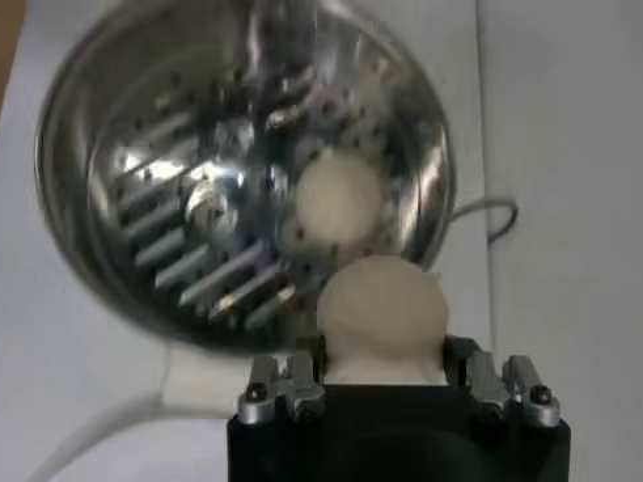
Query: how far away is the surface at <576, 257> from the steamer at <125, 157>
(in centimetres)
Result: 57.4
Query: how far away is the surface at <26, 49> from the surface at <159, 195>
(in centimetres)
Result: 33.3
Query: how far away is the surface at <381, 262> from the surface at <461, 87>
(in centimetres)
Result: 48.3
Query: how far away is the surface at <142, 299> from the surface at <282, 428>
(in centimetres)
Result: 25.5
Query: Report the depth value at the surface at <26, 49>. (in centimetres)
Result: 55.1
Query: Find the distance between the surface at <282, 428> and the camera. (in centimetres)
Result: 14.2
